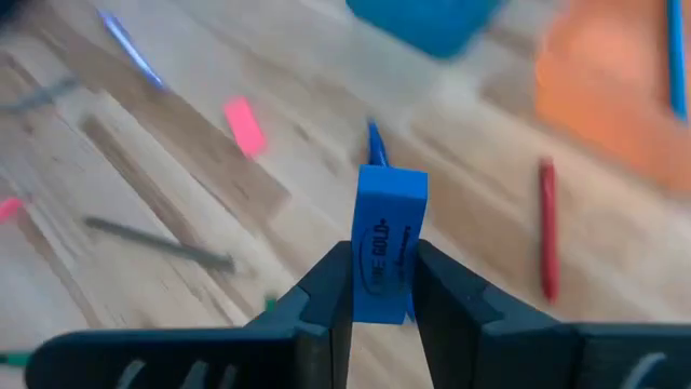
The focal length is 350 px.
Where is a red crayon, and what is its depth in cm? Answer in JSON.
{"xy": [547, 226], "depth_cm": 21.4}
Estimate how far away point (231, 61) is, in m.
0.31
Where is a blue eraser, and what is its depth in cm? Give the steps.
Pixel: (390, 216)
Edge pixels: (351, 241), (416, 250)
Span in the image = √((416 - 351)² + (250 - 241)²) = 66 px
Real span ≈ 1.8 cm
Distance = focal length · real span / span in the image = 350 · 1.8 / 66 = 9.5 cm
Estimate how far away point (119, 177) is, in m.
0.31
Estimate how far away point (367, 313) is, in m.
0.10
